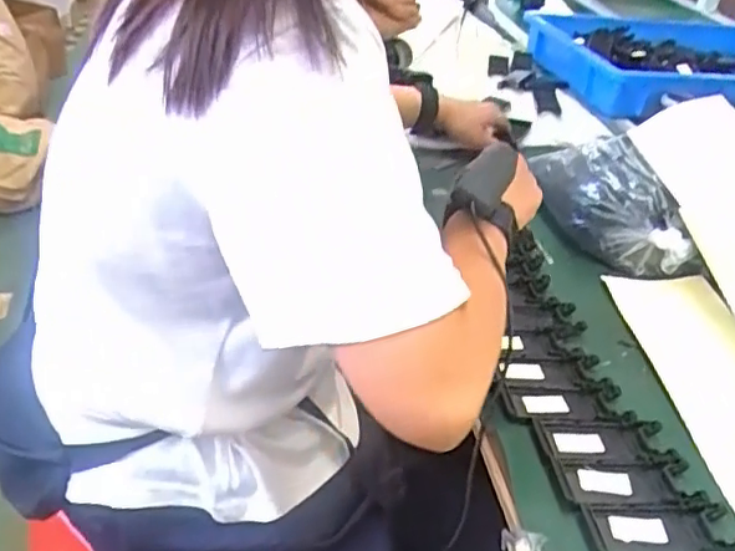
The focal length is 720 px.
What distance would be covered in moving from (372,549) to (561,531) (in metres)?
0.194

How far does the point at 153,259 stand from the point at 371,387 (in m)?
0.178

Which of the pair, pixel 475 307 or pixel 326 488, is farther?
pixel 326 488

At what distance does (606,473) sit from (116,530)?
39.5 cm

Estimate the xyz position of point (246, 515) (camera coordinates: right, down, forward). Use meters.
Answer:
(-0.098, 0.195, 0.584)

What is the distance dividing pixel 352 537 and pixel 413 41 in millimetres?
948

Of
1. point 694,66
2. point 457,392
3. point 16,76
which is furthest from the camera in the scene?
point 16,76

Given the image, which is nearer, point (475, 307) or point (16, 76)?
point (475, 307)

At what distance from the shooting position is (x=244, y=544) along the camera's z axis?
0.597 meters

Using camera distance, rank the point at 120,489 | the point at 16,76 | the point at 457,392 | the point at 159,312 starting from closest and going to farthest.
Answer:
1. the point at 457,392
2. the point at 159,312
3. the point at 120,489
4. the point at 16,76

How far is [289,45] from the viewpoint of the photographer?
388mm

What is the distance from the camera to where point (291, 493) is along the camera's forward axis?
59.7cm

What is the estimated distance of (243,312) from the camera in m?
0.515

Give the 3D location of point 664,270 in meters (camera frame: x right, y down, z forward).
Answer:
(0.299, -0.005, 0.718)

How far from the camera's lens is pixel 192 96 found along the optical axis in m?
0.407

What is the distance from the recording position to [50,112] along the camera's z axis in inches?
96.07

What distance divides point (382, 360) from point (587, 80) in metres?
0.923

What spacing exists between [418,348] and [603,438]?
205 millimetres

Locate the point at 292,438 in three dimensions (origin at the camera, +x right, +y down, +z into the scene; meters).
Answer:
(-0.064, 0.140, 0.616)

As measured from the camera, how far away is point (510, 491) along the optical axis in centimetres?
48.9

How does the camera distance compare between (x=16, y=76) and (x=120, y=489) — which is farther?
(x=16, y=76)

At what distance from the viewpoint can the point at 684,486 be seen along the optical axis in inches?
19.65

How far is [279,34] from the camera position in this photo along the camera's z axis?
383mm
